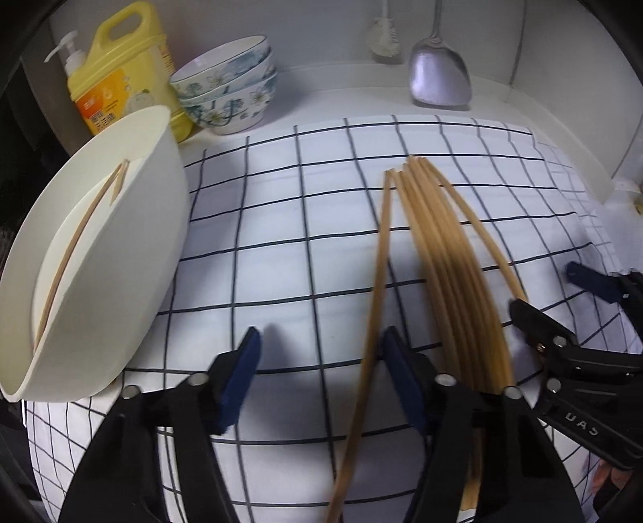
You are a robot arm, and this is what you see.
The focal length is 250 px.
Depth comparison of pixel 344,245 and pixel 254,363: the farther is pixel 344,245.
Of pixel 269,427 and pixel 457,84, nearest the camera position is pixel 269,427.
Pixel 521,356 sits 10.7 cm from the camera.
